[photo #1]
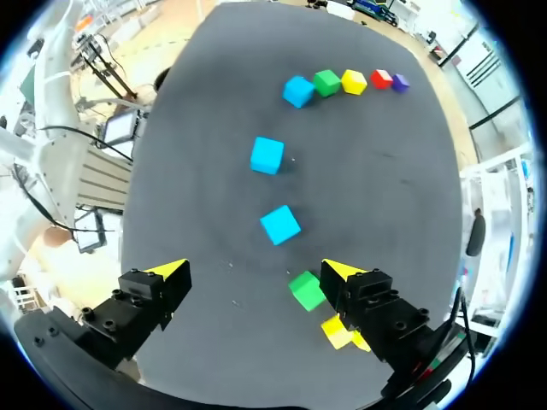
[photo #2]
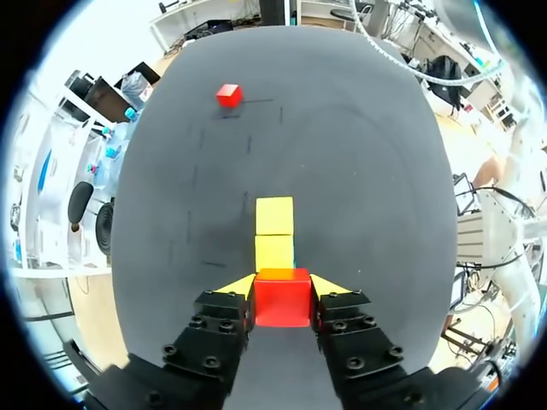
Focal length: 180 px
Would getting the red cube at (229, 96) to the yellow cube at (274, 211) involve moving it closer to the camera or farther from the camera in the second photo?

Closer.

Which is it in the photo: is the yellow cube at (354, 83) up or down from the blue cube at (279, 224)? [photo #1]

Up.

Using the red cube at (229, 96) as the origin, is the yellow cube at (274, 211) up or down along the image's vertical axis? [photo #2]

Down.

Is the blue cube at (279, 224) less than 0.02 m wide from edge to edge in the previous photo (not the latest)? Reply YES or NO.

NO.

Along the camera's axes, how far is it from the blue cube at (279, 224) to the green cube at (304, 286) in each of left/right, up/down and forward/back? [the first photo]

0.026 m right; 0.064 m down; 0.014 m back.

